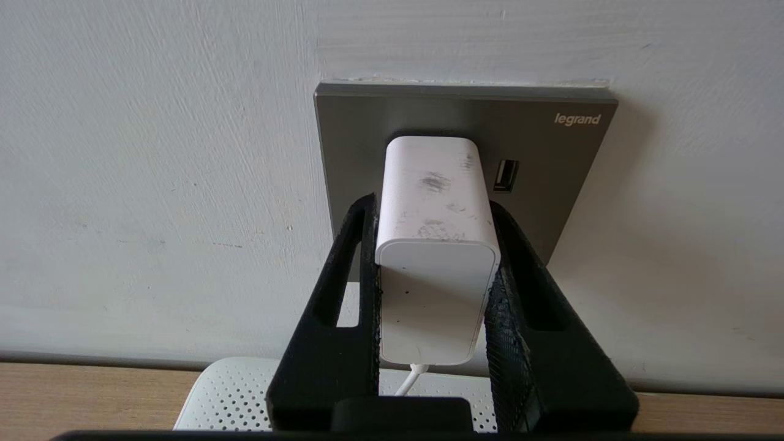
Prompt: Before the grasp: does the adapter located at (436, 245) fit within a 1 centimetre grip aperture? Return a boolean.
Response: false

Prompt: Tell me how long the adapter located at (436, 245) is, end to end. A rough figure will do. Spell it out.
Response: seven centimetres

Prompt: If I'm looking through this camera, how far away is the adapter located at (436, 245)? A rough figure will do. Spell it out.
Response: nine centimetres

